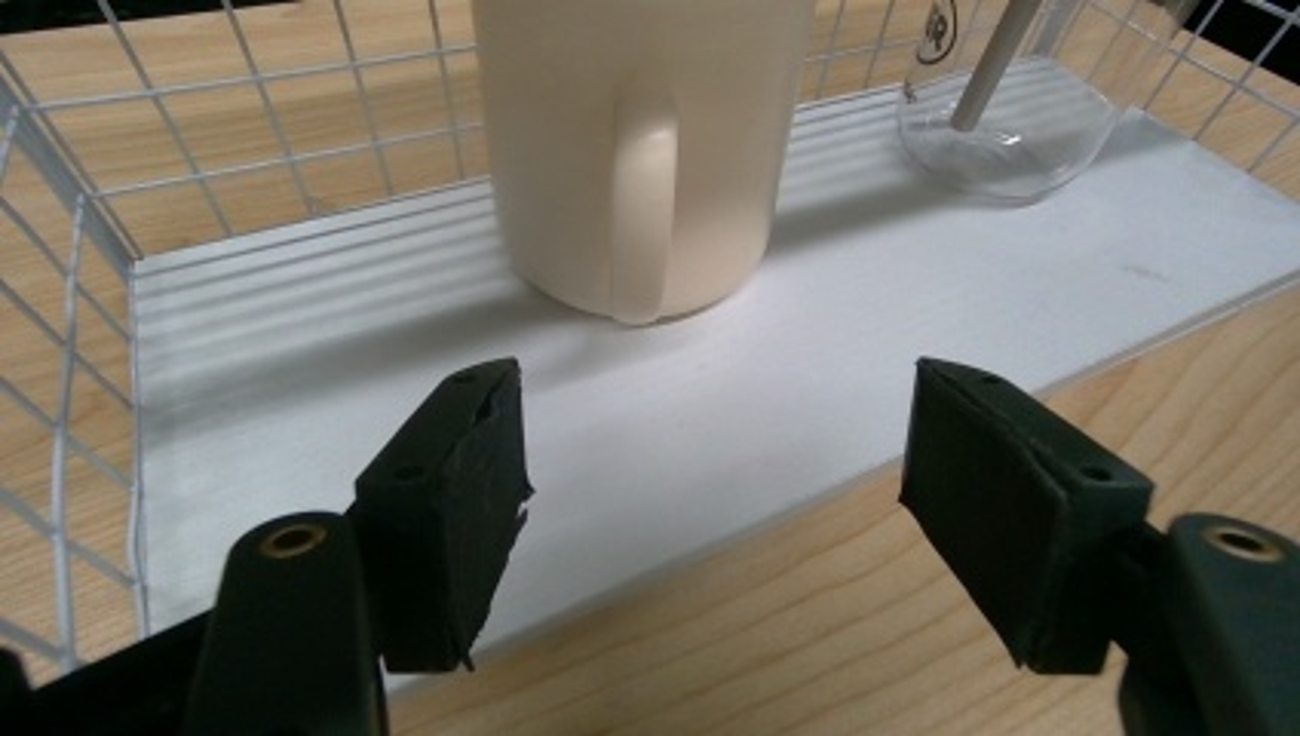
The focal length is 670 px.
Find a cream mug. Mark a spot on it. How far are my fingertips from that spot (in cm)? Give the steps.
Where the fingertips would meet: at (706, 412), depth ≈ 11.4 cm
Cream mug: at (642, 87), depth ≈ 12.2 cm
Forward = object depth - fingertip depth = 12.2 - 11.4 = 0.8 cm
Right of the fingertips ≈ -1.1 cm
Down from the fingertips ≈ -5.9 cm
Total distance = √(forward² + right² + down²) = √(0.8² + (-1.1)² + (-5.9)²) = 6.1 cm
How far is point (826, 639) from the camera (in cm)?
15.8
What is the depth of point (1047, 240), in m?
0.231
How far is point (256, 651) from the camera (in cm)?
5.2
